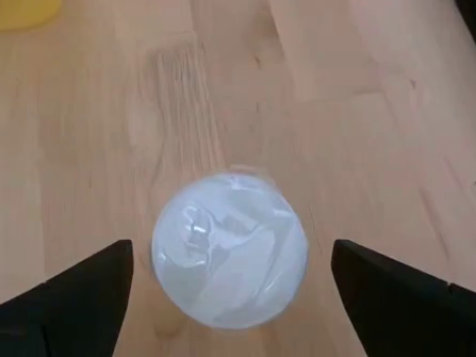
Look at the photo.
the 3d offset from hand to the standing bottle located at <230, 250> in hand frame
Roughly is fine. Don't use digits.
Left zero centimetres / up one centimetre / back one centimetre
